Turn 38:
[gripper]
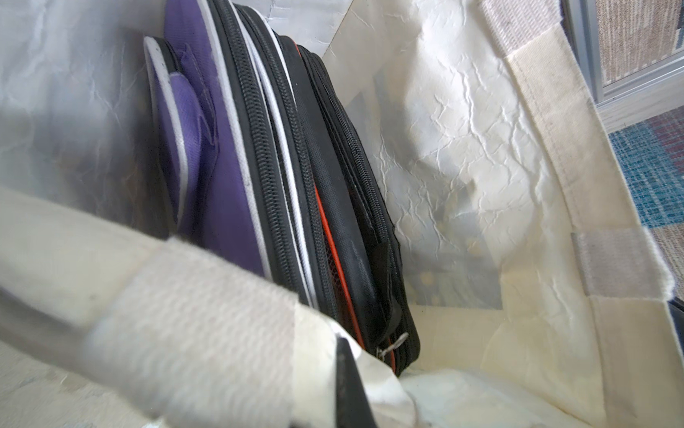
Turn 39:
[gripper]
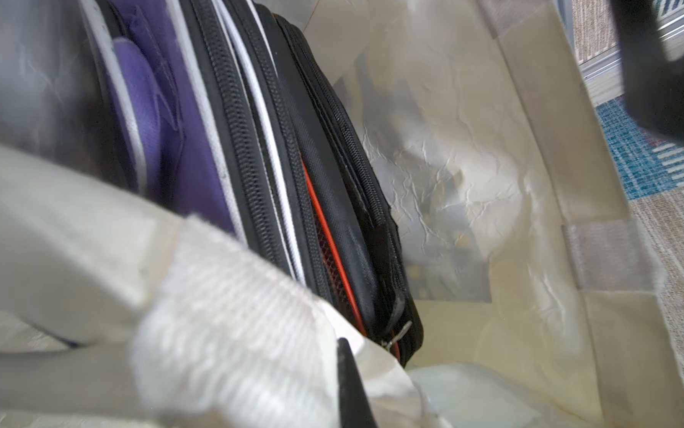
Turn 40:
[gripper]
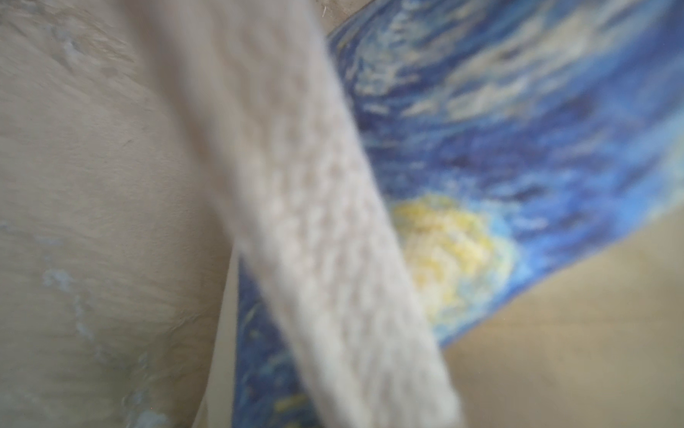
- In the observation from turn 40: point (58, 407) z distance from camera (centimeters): 8.4
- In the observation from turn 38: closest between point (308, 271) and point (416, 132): point (308, 271)
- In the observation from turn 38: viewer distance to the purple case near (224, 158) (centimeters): 12.0
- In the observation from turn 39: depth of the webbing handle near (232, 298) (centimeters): 5.7
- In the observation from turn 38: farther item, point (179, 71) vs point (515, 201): point (515, 201)
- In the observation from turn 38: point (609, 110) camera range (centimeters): 58.5
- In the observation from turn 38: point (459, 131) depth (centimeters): 19.5
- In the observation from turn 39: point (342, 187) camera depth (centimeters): 15.9
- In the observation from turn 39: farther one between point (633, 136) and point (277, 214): point (633, 136)
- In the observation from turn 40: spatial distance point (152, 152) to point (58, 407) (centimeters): 9.0
